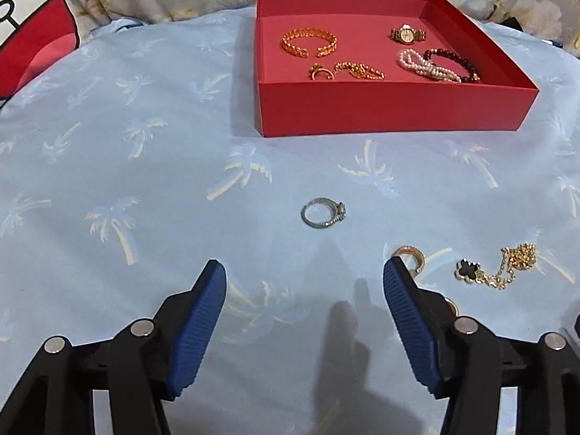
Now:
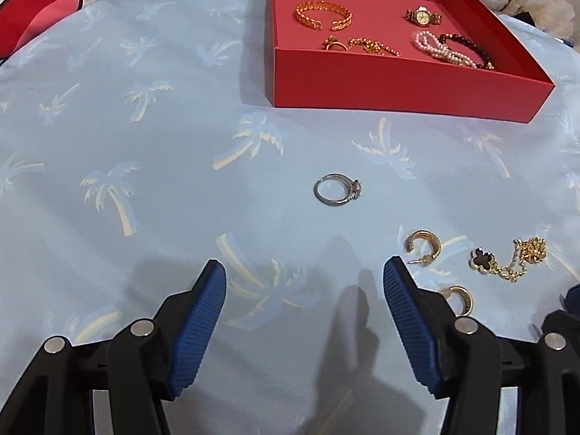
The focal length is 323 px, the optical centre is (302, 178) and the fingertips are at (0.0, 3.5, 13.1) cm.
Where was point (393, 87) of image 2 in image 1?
[376, 109]
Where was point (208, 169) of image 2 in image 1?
[202, 200]
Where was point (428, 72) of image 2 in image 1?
[412, 91]
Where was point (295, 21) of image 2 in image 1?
[282, 50]
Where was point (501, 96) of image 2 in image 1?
[487, 107]
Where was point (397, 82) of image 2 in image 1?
[381, 104]
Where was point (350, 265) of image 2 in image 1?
[338, 283]
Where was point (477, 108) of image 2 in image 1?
[464, 121]
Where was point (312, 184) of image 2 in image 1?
[299, 209]
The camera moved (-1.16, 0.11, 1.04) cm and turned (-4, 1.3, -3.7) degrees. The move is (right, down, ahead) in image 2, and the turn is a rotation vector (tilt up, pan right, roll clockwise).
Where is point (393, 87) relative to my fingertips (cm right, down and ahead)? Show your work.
Same point in image 1: (376, 109)
Lens distortion: too large to triangulate
Depth by eye: about 21.2 cm
Right of the camera: about 6.3 cm
Down from the camera: about -6.3 cm
Offset = (right, down, depth) - fingertips = (6.3, -6.3, 21.2) - (0.0, 3.5, 13.1) = (6.3, -9.8, 8.1) cm
If I closed now, would that point be between the fingertips? no
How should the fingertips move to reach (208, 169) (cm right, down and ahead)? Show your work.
Same point in image 1: (202, 200)
Lens distortion: too large to triangulate
Depth by eye: about 17.7 cm
Right of the camera = (x - centre x) * depth / focal length = (208 - 302) * 17.7 / 323 = -5.2 cm
Down from the camera = (y - centre y) * depth / focal length = (169 - 178) * 17.7 / 323 = -0.5 cm
Offset = (right, down, depth) - fingertips = (-5.2, -0.5, 17.7) - (0.0, 3.5, 13.1) = (-5.2, -4.0, 4.6) cm
If I closed now, would that point be between the fingertips? no
